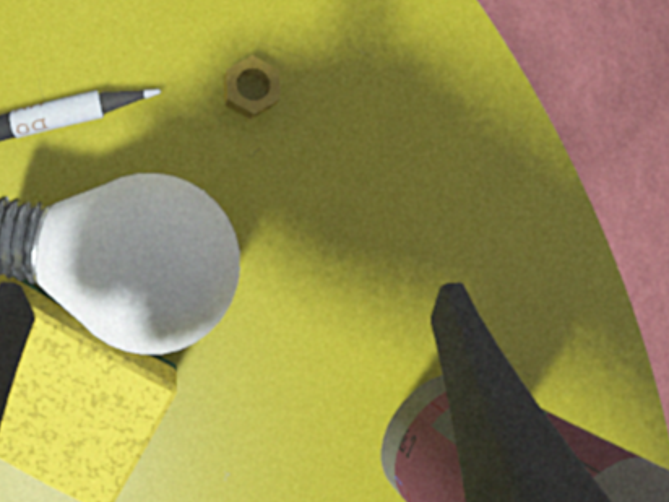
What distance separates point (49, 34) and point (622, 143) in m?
1.535

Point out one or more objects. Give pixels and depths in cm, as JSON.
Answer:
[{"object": "nut", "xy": [260, 73], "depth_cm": 17.2}, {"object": "sponge", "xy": [57, 392], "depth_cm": 13.7}, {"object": "pen", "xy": [21, 124], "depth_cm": 14.3}, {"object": "bulb", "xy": [117, 257], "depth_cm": 11.6}]

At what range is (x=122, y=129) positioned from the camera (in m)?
0.164

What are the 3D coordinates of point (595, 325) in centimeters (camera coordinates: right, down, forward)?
(14.1, 4.1, 24.1)

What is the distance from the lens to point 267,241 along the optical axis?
183 mm

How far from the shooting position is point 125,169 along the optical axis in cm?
16.5

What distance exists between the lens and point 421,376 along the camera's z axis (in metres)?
0.208

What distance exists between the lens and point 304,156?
18.5 centimetres

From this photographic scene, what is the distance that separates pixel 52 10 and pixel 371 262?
161 millimetres

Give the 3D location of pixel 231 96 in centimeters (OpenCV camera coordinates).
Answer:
(-3.6, -5.4, 16.5)

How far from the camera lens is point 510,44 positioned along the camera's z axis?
1.156 metres

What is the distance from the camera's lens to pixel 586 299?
23.7cm

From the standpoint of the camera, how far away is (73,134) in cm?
15.8
